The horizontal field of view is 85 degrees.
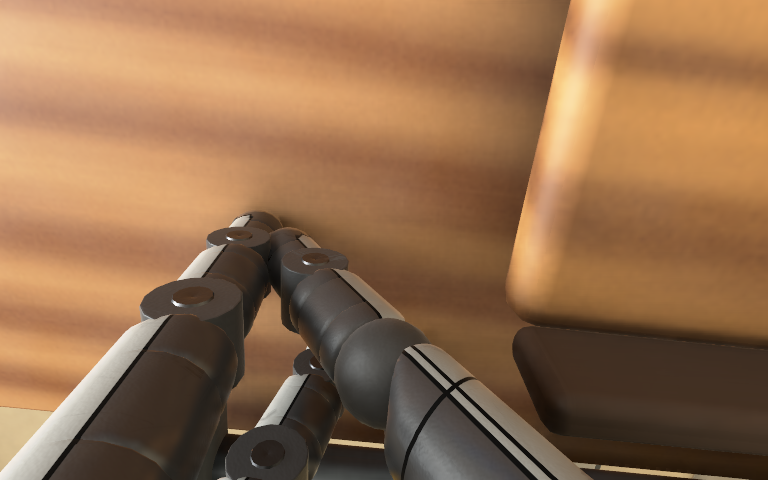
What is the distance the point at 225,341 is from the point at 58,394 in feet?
0.476

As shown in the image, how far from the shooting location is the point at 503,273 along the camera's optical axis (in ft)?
0.472

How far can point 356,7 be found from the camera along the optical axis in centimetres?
11.6

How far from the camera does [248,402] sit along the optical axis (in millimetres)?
166

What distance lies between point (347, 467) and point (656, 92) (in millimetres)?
133

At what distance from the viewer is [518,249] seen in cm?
10.2

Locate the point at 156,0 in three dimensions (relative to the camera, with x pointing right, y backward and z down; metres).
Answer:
(-0.063, -0.117, -0.066)

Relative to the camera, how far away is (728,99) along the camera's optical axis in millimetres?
82

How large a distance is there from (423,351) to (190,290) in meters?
0.046

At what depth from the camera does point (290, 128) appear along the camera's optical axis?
0.128 m

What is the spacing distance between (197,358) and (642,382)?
8.2 centimetres

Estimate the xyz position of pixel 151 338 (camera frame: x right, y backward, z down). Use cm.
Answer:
(-3.6, -6.5, 1.5)

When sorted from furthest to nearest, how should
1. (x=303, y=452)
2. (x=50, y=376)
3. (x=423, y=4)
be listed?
(x=50, y=376)
(x=423, y=4)
(x=303, y=452)

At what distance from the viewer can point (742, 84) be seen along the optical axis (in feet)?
0.267

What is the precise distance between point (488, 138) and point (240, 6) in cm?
8.0

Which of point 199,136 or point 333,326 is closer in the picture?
point 333,326

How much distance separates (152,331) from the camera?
0.067m

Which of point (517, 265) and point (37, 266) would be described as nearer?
point (517, 265)

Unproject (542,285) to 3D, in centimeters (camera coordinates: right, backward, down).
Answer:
(3.7, -9.8, 1.1)

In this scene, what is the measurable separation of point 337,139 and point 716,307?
0.353 ft

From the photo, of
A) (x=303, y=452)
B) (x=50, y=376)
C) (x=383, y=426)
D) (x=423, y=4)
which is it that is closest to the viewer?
(x=383, y=426)

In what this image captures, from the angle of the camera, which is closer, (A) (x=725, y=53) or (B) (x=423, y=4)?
(A) (x=725, y=53)

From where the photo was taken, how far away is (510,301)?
0.107 meters
